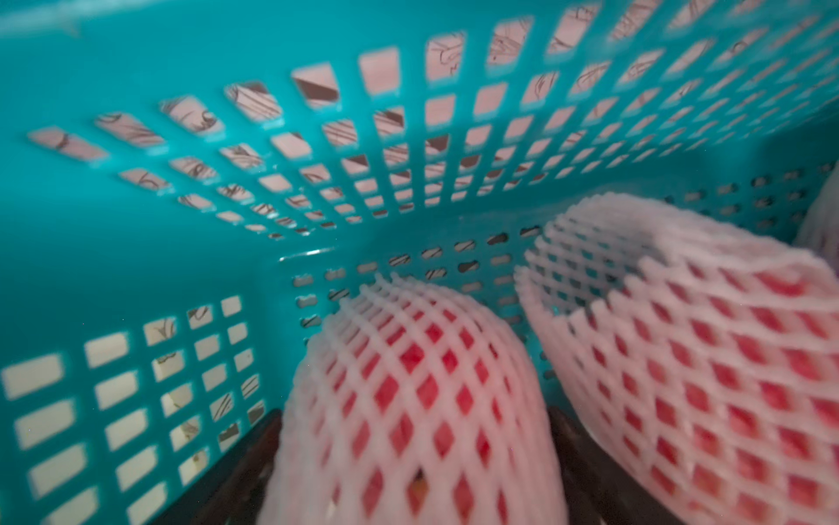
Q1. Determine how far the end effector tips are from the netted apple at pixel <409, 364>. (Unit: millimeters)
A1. 33 mm

